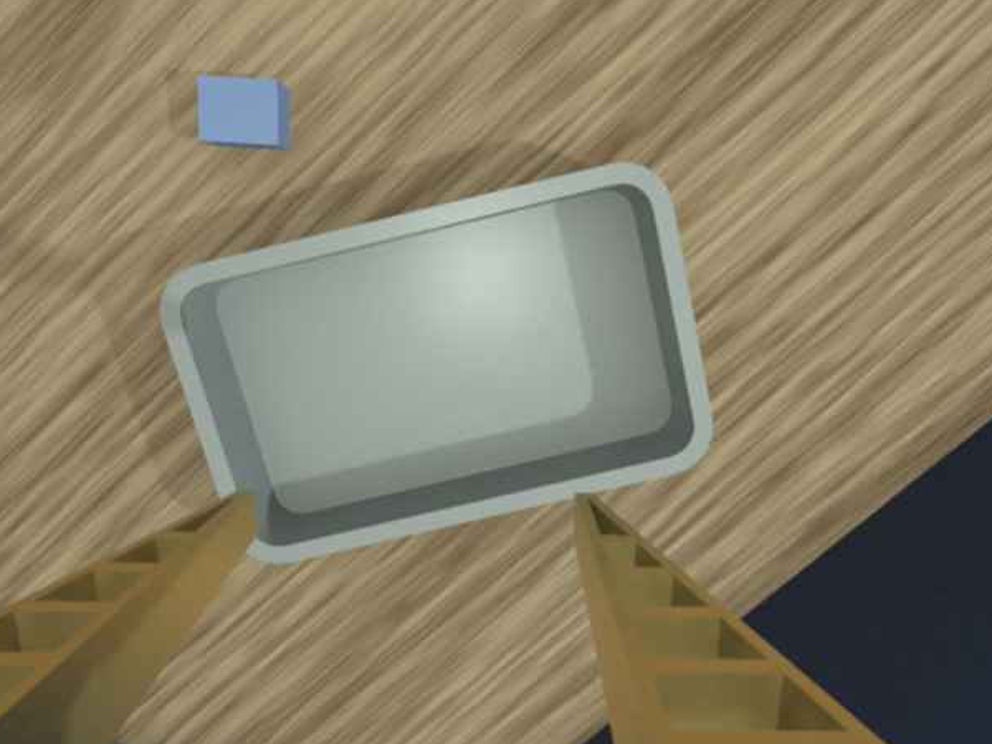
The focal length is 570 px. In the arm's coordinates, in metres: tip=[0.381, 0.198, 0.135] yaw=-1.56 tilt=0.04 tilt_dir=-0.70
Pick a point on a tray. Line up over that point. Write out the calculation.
Tray: at (445, 362)
Going straight down, the gripper lands at: (450, 383)
Offset right in the image ≈ -0.002 m
Offset up in the image ≈ 0.010 m
Image right, in the arm's axes = (cos(yaw), sin(yaw)) = (cos(-1.56), sin(-1.56)) = (0.011, -1.000)
Image up, in the arm's axes = (-sin(yaw), cos(yaw)) = (1.000, 0.011)
Move = offset right × image right + offset up × image up = -0.002 × (0.011, -1.000) + 0.010 × (1.000, 0.011) = (0.010, 0.002) m
New position = tip + move = (0.381, 0.198) + (0.010, 0.002) = (0.391, 0.200) m
Length of the move = √(0.010² + 0.002²) = 0.010 m
Lined up before moving (within 0.02 m)? 0.010 < 0.02, so yes
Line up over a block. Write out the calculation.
Block: at (243, 113)
Going straight down, the gripper lands at: (450, 383)
Offset right in the image ≈ -0.084 m
Offset up in the image ≈ 0.118 m
Image right, in the arm's axes = (cos(yaw), sin(yaw)) = (cos(-1.56), sin(-1.56)) = (0.011, -1.000)
Image up, in the arm's axes = (-sin(yaw), cos(yaw)) = (1.000, 0.011)
Move = offset right × image right + offset up × image up = -0.084 × (0.011, -1.000) + 0.118 × (1.000, 0.011) = (0.117, 0.085) m
New position = tip + move = (0.381, 0.198) + (0.117, 0.085) = (0.498, 0.283) m
Length of the move = √(0.117² + 0.085²) = 0.145 m
Lined up before moving (within 0.02 m)? 0.145 ≥ 0.02, so no
